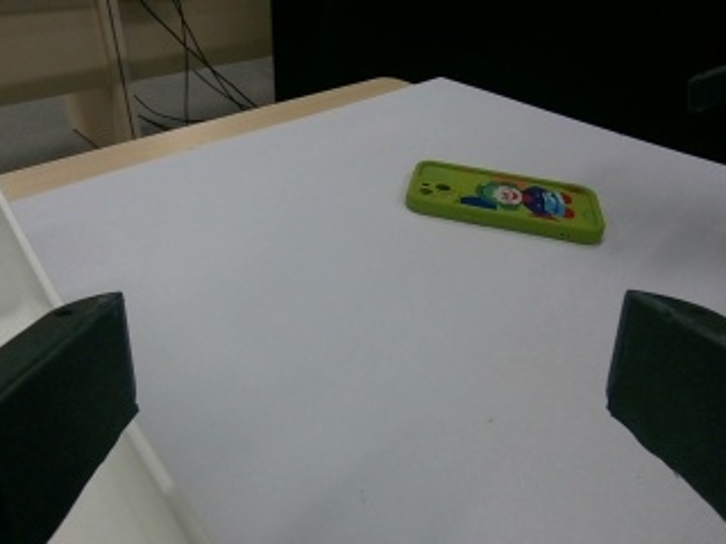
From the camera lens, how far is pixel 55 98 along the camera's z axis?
7.301ft

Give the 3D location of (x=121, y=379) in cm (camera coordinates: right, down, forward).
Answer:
(-4.2, 1.9, 8.3)

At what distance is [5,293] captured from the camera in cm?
26.0

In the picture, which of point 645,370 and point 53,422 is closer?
point 53,422

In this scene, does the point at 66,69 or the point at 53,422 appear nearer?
the point at 53,422

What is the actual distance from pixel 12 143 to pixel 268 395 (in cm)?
222.0

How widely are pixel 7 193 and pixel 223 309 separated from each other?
0.259 meters

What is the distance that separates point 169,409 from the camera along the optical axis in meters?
0.229

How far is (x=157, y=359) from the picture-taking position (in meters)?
0.252

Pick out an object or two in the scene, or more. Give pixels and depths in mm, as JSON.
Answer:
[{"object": "phone case", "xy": [507, 202], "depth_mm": 401}]

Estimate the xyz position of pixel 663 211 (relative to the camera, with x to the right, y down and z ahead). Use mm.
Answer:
(256, -51, 436)

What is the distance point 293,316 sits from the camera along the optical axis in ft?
0.950

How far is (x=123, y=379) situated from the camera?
0.275 feet

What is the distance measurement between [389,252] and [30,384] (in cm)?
29.9

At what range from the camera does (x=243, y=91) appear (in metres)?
2.285

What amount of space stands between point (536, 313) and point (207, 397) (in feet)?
0.668

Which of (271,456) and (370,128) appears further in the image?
(370,128)

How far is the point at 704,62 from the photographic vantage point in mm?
924
